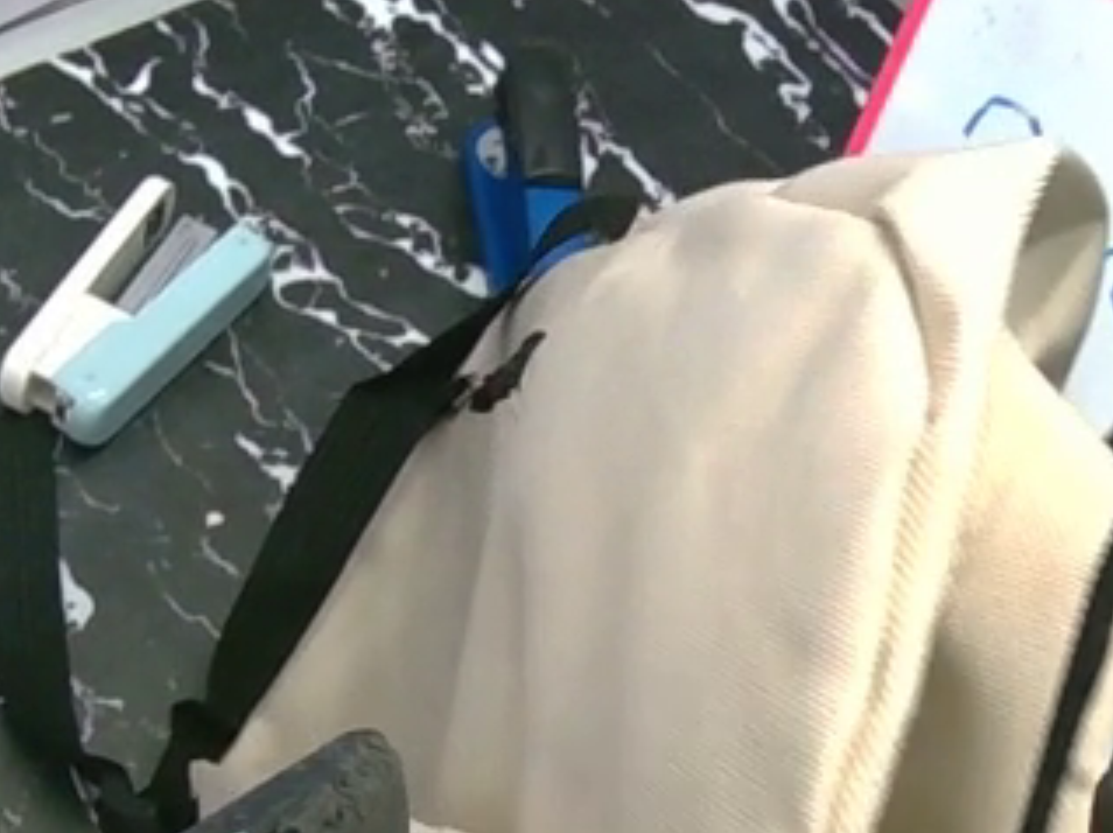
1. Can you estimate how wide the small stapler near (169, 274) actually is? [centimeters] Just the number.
5.0
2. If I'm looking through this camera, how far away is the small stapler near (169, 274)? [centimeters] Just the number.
53.9
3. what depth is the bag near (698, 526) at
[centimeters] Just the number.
17.3
